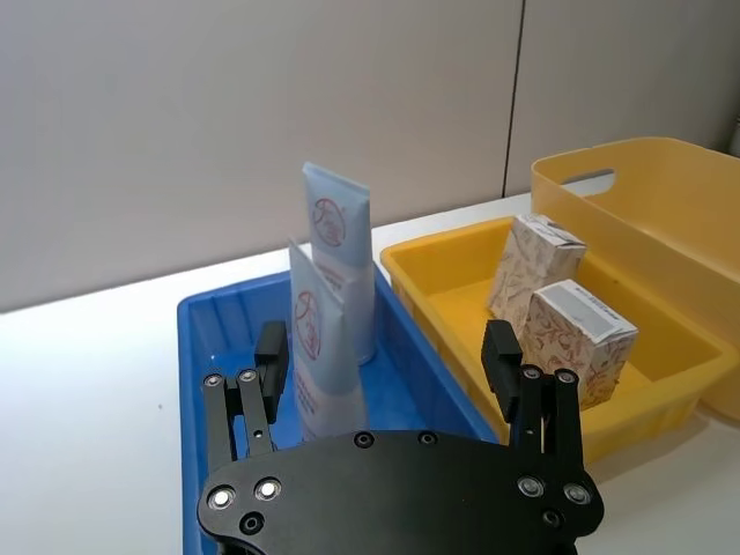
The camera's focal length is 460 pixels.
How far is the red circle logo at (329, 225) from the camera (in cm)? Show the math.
True span ~ 3.4 cm
Edge pixels: (321, 199), (336, 245)
Span in pixels = sqrt((336 - 321)**2 + (245 - 199)**2) = 48 px
Depth = focal length * true span / span in pixels = 460 * 3.4 / 48 = 32.6 cm
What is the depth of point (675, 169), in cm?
48.8
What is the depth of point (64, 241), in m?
0.460
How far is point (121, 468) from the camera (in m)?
0.342
